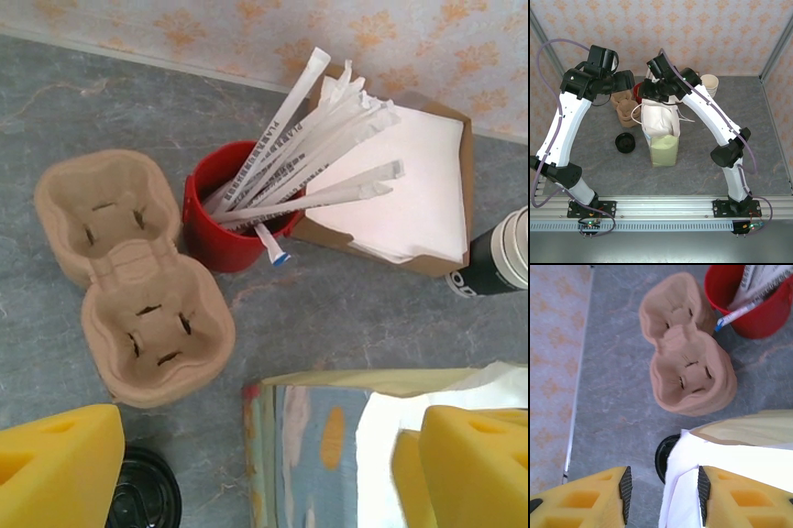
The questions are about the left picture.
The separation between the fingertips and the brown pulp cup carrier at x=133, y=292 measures 27.5 cm.
